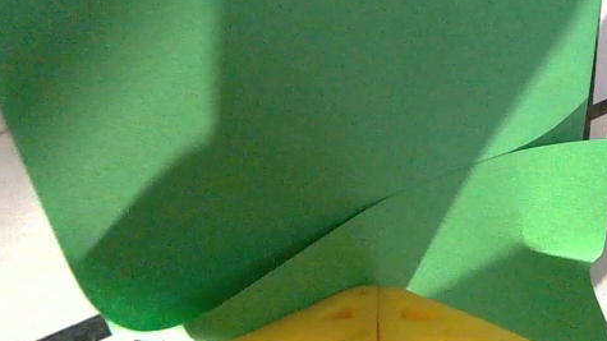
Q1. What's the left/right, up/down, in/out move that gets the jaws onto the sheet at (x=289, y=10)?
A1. Left by 0.4 inches, up by 2.2 inches, back by 0.0 inches

